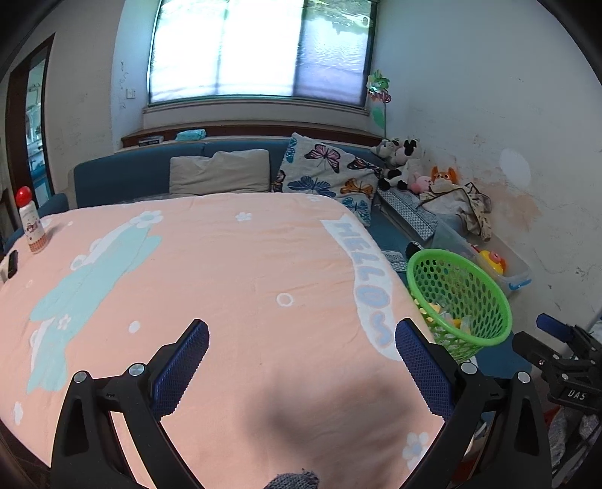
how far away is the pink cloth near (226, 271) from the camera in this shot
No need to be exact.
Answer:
375 mm.
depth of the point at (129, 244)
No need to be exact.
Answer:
403 mm.
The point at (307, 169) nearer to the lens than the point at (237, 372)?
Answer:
No.
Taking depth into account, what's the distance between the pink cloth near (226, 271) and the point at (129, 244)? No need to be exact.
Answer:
254 mm.
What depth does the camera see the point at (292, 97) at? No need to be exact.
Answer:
1687 mm.
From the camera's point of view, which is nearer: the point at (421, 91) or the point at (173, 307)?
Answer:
The point at (173, 307).
